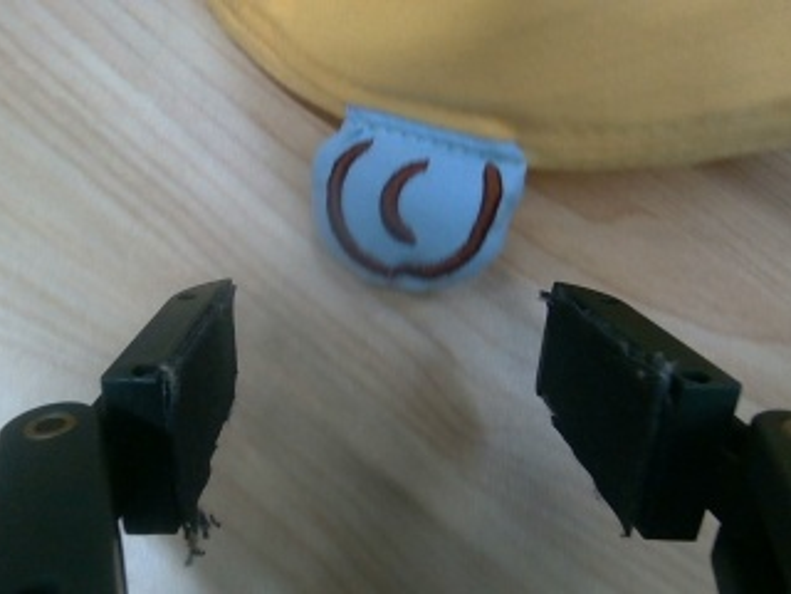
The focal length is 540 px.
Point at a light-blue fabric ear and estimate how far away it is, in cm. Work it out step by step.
Position in the image: (418, 181)
Opposite edges: (314, 182), (507, 228)
Apparent span = √((507 - 314)² + (228 - 182)²) = 198 px
Physical span ≈ 4.1 cm
Distance from the camera = focal length × physical span / apparent span = 540 × 4.1 / 198 = 11.2 cm
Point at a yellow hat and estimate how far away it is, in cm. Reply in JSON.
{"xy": [629, 82], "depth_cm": 10.0}
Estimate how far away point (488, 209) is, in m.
0.11
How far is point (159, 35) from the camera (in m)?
0.14
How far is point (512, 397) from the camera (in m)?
0.12
